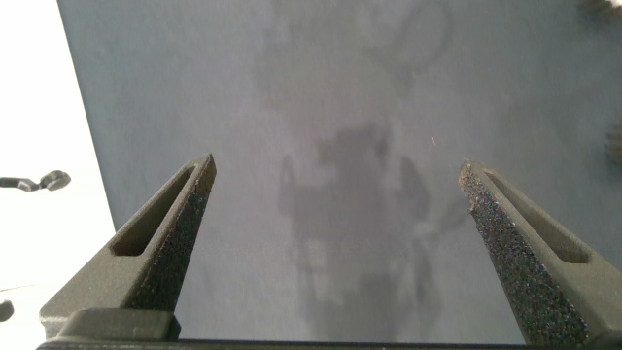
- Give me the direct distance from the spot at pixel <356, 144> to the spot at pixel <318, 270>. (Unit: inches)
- 4.9 in.
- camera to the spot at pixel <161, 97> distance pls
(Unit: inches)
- 11.6 in.
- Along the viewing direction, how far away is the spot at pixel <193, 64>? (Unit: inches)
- 11.3 in.
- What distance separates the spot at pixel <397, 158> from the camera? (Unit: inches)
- 10.9 in.
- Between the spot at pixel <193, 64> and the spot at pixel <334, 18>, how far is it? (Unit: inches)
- 5.2 in.
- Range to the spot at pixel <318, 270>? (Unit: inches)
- 11.9 in.
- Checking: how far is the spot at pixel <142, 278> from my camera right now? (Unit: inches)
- 2.8 in.
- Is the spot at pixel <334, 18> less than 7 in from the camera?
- No.
